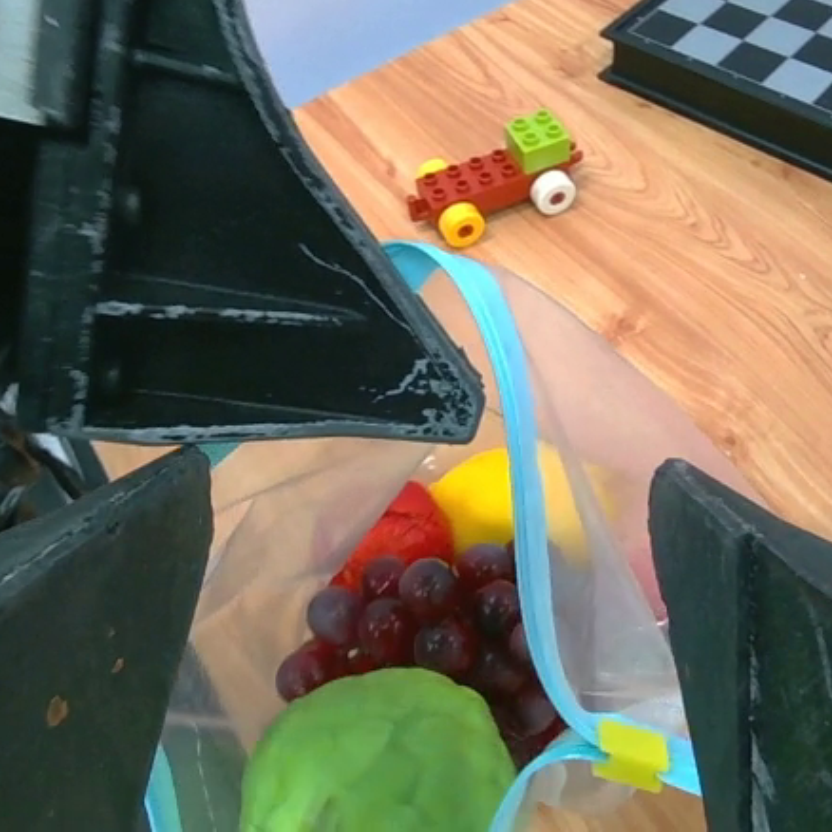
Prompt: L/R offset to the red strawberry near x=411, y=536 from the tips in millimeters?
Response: 14 left

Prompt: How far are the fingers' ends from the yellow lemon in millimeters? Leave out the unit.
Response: 203

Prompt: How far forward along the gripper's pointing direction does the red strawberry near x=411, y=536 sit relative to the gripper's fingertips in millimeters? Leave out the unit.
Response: 73

